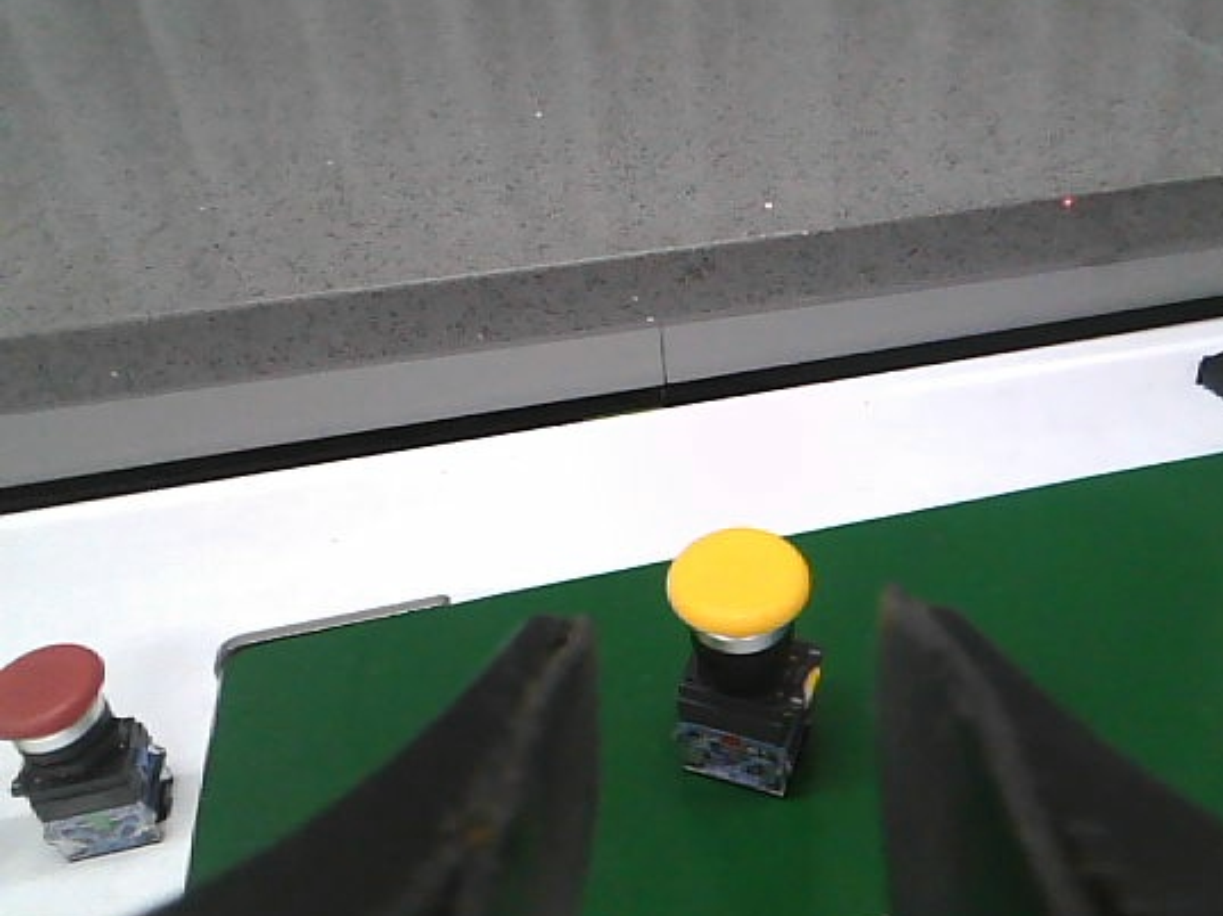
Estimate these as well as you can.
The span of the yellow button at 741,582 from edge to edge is 0.04 m.
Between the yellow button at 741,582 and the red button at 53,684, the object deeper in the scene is the red button.
